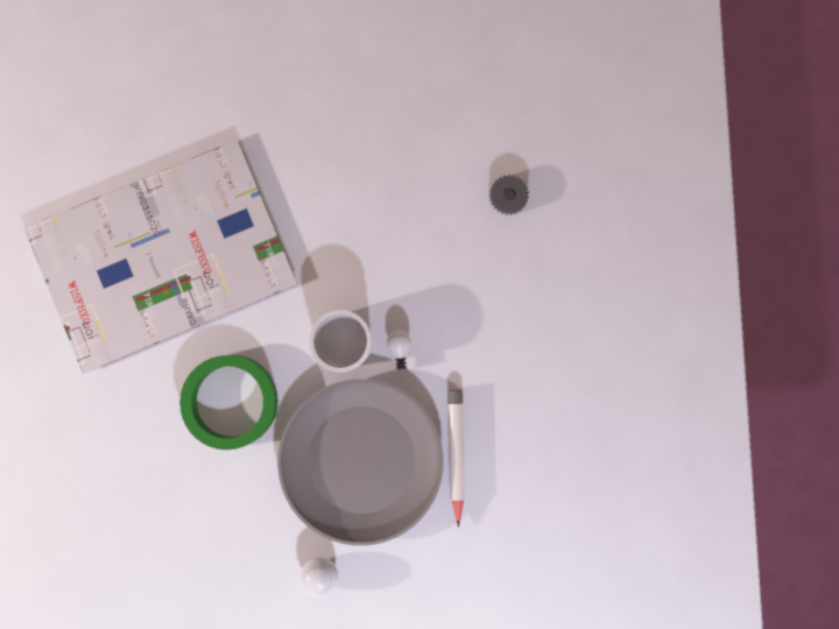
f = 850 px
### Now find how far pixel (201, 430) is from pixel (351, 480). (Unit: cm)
16.8 centimeters

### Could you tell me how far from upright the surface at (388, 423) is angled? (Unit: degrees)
90°

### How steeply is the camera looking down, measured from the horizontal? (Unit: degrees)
88°

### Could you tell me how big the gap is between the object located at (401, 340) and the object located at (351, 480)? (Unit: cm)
1.6 centimeters

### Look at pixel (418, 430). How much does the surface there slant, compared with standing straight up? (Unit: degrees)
63°

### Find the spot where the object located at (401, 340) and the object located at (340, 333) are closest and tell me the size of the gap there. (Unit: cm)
1.6 centimeters

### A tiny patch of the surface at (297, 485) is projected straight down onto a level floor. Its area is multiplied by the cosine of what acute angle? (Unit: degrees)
30°

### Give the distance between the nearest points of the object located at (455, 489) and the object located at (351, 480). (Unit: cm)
1.0 centimeters

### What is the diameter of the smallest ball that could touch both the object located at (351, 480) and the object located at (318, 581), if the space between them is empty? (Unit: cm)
2.0 centimeters

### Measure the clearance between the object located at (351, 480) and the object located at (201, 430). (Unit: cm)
1.7 centimeters

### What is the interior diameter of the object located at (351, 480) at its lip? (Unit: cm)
16.8 centimeters

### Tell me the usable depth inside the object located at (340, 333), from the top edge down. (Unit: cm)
4.2 centimeters

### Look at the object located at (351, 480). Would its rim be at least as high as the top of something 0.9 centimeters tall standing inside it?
yes

